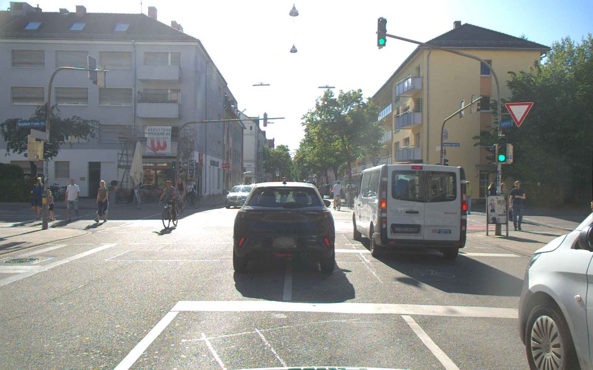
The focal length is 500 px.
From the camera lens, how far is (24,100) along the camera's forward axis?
4005cm

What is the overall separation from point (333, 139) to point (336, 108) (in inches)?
133

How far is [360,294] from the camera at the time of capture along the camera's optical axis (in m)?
7.01

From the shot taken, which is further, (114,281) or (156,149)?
(156,149)

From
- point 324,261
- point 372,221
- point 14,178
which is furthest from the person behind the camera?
point 14,178

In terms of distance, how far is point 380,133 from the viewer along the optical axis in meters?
51.1

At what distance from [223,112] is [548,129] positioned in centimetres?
3410

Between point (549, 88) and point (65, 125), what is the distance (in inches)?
1274

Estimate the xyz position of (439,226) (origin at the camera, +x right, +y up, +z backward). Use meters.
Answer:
(2.78, -0.86, -10.08)

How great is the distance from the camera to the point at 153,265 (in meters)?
9.34

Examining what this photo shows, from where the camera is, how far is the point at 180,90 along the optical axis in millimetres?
40075

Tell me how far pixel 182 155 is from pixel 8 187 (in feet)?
40.5

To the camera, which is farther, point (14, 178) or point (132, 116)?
point (132, 116)

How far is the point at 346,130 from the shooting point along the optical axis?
46.3m

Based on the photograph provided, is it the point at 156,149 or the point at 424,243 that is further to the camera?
the point at 156,149

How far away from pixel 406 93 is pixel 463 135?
20.2ft

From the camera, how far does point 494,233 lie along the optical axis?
16693 mm

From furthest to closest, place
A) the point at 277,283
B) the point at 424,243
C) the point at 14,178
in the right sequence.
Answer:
the point at 14,178, the point at 424,243, the point at 277,283

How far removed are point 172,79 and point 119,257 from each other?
30.2 meters

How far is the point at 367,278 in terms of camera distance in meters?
8.33

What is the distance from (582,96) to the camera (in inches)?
1230

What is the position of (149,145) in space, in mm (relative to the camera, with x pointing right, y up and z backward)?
(-11468, 2659, -37534)

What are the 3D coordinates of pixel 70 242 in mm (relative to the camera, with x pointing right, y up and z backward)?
(-6138, -1543, -13285)
